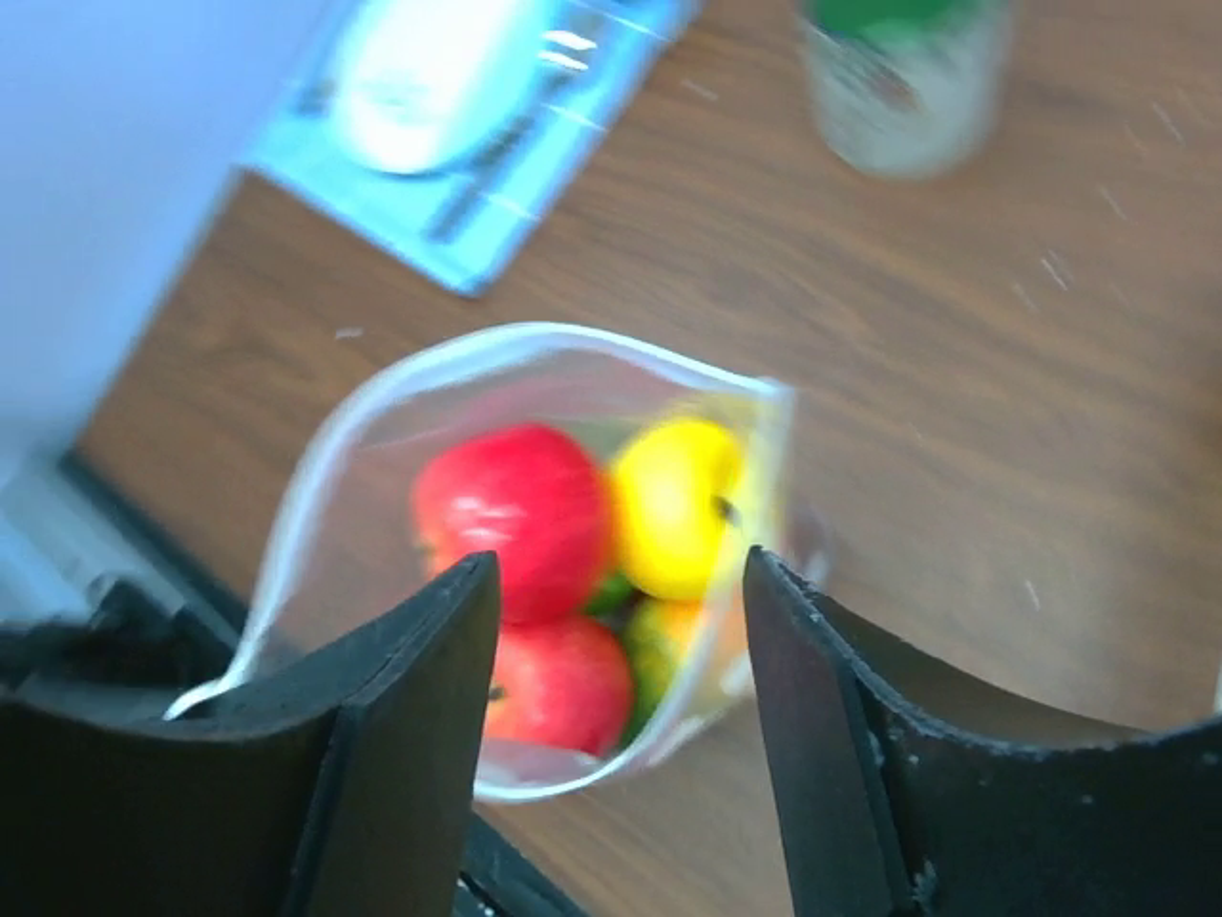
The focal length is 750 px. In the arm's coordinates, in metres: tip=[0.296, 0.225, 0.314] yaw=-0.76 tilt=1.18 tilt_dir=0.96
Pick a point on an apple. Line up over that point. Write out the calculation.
Apple: at (516, 491)
Where the gripper would land: (809, 637)
Gap right in the picture ≈ -0.082 m
Gap up in the picture ≈ 0.046 m
Picture right, in the arm's axes = (cos(yaw), sin(yaw)) = (cos(-0.76), sin(-0.76)) = (0.725, -0.689)
Picture up, in the arm's axes = (-sin(yaw), cos(yaw)) = (0.689, 0.725)
Move = gap right * picture right + gap up * picture up = -0.082 * (0.725, -0.689) + 0.046 * (0.689, 0.725) = (-0.028, 0.090) m
New position = tip + move = (0.296, 0.225) + (-0.028, 0.090) = (0.268, 0.315) m
Distance to move = sqrt((-0.028)^2 + 0.090^2) = 0.094 m
Lined up to begin with (within 0.02 m)? 0.094 >= 0.02, so no
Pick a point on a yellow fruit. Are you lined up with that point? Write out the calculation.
Yellow fruit: at (676, 476)
Where the gripper would land: (809, 637)
Gap right in the picture ≈ -0.028 m
Gap up in the picture ≈ 0.056 m
Picture right, in the arm's axes = (cos(yaw), sin(yaw)) = (cos(-0.76), sin(-0.76)) = (0.725, -0.689)
Picture up, in the arm's axes = (-sin(yaw), cos(yaw)) = (0.689, 0.725)
Move = gap right * picture right + gap up * picture up = -0.028 * (0.725, -0.689) + 0.056 * (0.689, 0.725) = (0.018, 0.060) m
New position = tip + move = (0.296, 0.225) + (0.018, 0.060) = (0.314, 0.285) m
Distance to move = sqrt(0.018^2 + 0.060^2) = 0.063 m
Lined up (within 0.02 m)? 0.063 >= 0.02, so no
